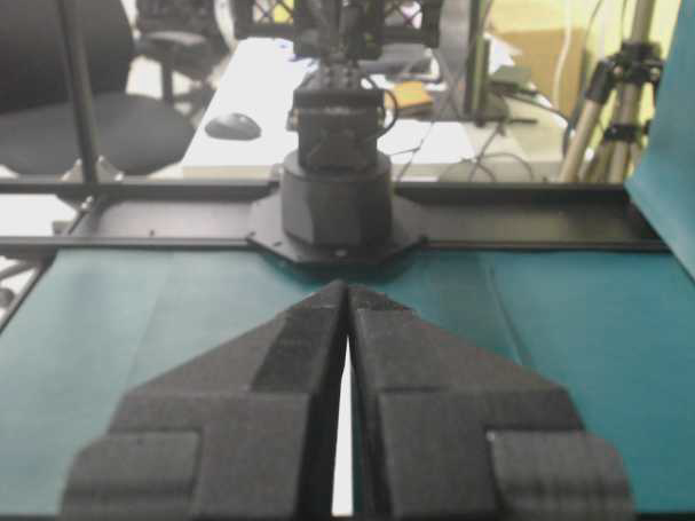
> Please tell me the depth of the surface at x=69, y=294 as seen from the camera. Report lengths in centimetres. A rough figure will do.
67 cm
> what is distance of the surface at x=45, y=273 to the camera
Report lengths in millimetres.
705 mm
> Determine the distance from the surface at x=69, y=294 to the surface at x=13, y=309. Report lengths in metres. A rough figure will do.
0.05 m
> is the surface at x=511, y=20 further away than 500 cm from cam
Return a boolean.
False
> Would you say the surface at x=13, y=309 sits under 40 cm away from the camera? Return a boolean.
False
